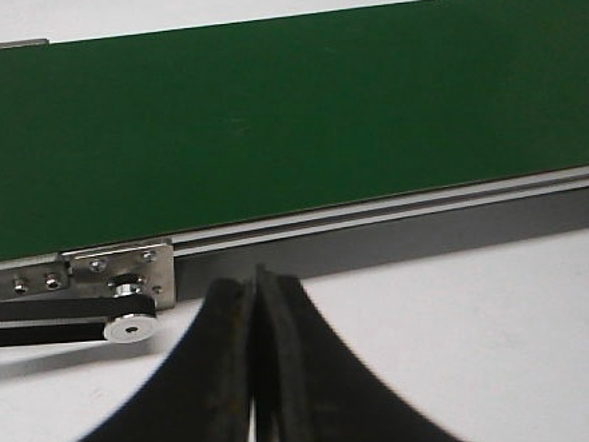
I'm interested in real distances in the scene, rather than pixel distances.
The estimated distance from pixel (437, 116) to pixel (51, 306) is 232 mm.
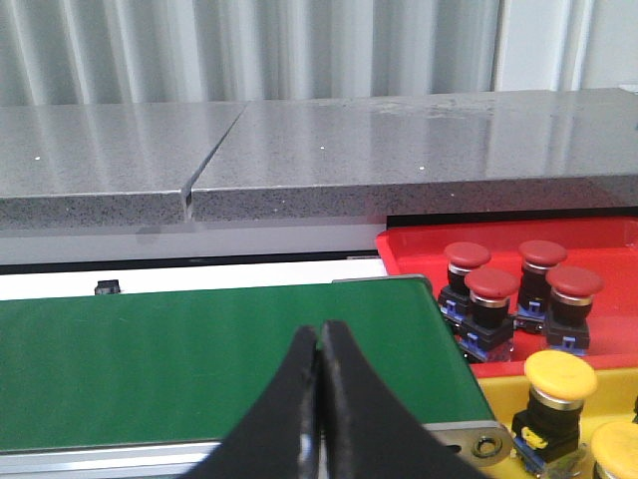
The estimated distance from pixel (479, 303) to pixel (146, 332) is 240 mm.
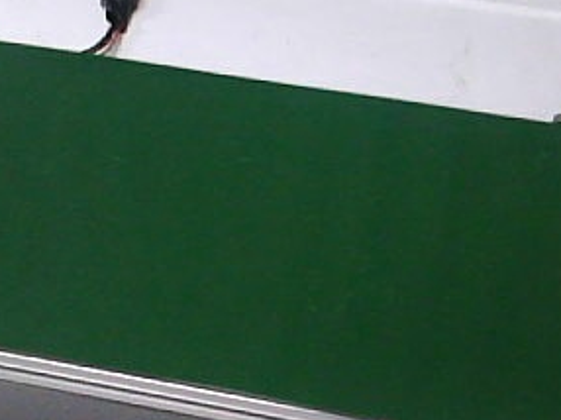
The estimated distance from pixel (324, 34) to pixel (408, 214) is 191 mm.
